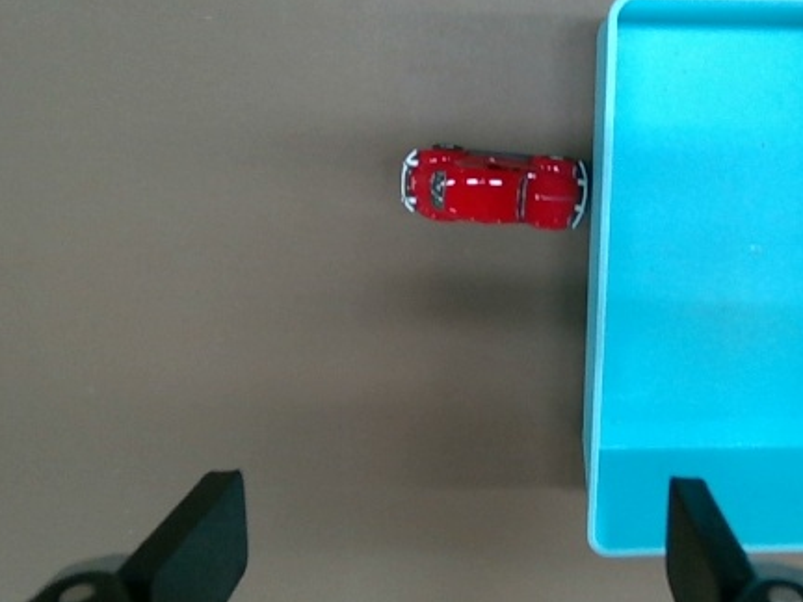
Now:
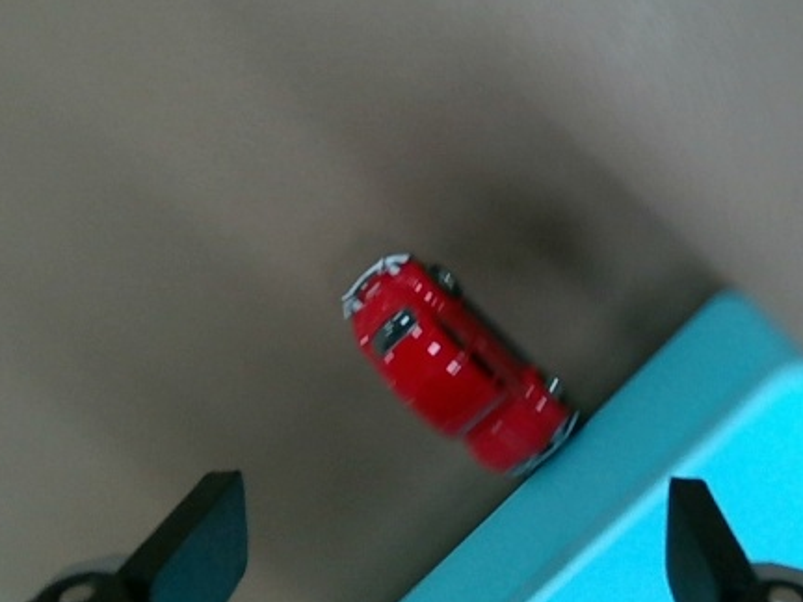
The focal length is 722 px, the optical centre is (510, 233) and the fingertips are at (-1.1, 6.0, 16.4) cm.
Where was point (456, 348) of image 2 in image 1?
[478, 171]
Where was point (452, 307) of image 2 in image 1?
[461, 154]
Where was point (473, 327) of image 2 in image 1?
[481, 156]
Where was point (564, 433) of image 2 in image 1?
[581, 175]
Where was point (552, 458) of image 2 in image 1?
[590, 194]
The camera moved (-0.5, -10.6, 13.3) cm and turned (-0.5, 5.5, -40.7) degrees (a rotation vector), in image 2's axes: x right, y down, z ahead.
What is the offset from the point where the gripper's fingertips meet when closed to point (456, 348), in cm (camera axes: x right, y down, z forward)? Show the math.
In image 1: (478, 171)
Lens distortion: small
With the camera's turn undone = (478, 171) rotated by (0.5, -5.5, 40.7) degrees = (465, 135)
Disparity in y = 135 − 348 = -213 px
Pixels from centre = 135 − 233 = -98 px
Depth = (focal length × move down − pixels from centre × move ahead) ÷ disparity = (722 × (-10.6) − (-98) × 13.3) ÷ (-213) = (-7653.2 − (-1303.4)) ÷ (-213) = -6349.8 ÷ (-213) = 29.8 cm
Right of the camera = (x − centre x) × depth ÷ focal length = (456 − 510) × 29.8 ÷ 722 = -2.2 cm
Down from the camera = (y − centre y) × depth ÷ focal length = (348 − 233) × 29.8 ÷ 722 = 4.7 cm
Offset = (right, down, depth) − fingertips = (-2.2, 4.7, 29.8) − (-1.1, 6.0, 16.4) = (-1.1, -1.3, 13.4) cm
Is that point where the fingertips would close? no
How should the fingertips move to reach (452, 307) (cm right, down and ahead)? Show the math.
In image 1: (461, 154)
Lens distortion: small
With the camera's turn undone = (461, 154) rotated by (0.5, -5.5, 40.7) degrees = (463, 111)
Disparity in y = 111 − 307 = -196 px
Pixels from centre = 111 − 233 = -122 px
Depth = (focal length × move down − pixels from centre × move ahead) ÷ disparity = (722 × (-10.6) − (-122) × 13.3) ÷ (-196) = (-7653.2 − (-1622.6)) ÷ (-196) = -6030.6 ÷ (-196) = 30.8 cm
Right of the camera = (x − centre x) × depth ÷ focal length = (452 − 510) × 30.8 ÷ 722 = -2.5 cm
Down from the camera = (y − centre y) × depth ÷ focal length = (307 − 233) × 30.8 ÷ 722 = 3.2 cm
Offset = (right, down, depth) − fingertips = (-2.5, 3.2, 30.8) − (-1.1, 6.0, 16.4) = (-1.4, -2.8, 14.4) cm
Is that point where the fingertips would close? no
